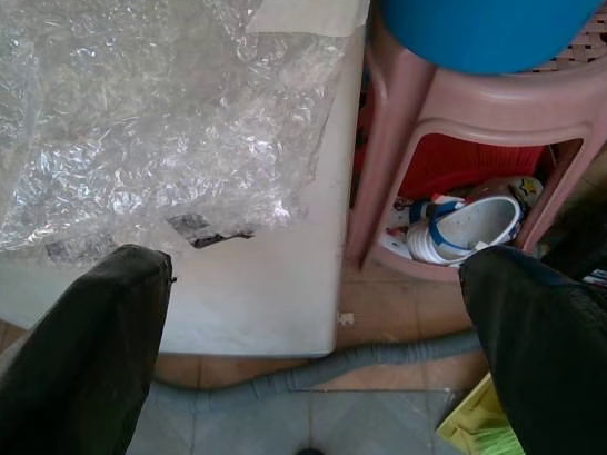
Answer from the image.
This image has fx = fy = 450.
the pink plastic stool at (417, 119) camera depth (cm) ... 53.8
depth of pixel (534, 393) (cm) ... 7.7
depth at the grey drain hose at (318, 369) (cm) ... 75.2
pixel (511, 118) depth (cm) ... 47.8
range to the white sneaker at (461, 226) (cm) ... 71.4
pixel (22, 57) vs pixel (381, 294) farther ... pixel (381, 294)
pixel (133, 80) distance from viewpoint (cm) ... 16.4
